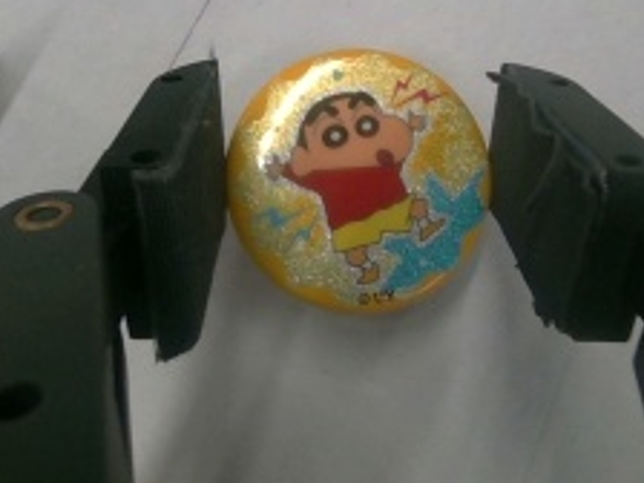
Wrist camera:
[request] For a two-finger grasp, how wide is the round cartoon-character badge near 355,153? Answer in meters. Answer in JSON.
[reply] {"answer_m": 0.041}
